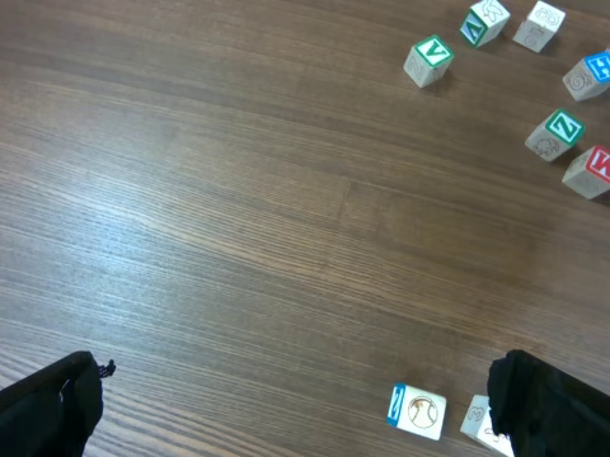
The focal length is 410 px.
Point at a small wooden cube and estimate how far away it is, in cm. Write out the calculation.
Position in the image: (553, 137)
Endpoints: (543, 123), (569, 149)
Apparent size = √((569 - 543)² + (149 - 123)²) = 37 px
True size ≈ 3.2 cm
Distance = focal length × true size / apparent size = 410 × 3.2 / 37 = 35.5 cm
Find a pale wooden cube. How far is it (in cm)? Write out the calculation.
Position in the image: (416, 414)
Endpoints: (390, 403), (443, 419)
Apparent size = √((443 - 390)² + (419 - 403)²) = 55 px
True size ≈ 3.7 cm
Distance = focal length × true size / apparent size = 410 × 3.7 / 55 = 27.6 cm
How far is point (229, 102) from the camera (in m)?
0.387
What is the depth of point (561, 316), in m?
0.342
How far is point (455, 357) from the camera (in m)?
0.326
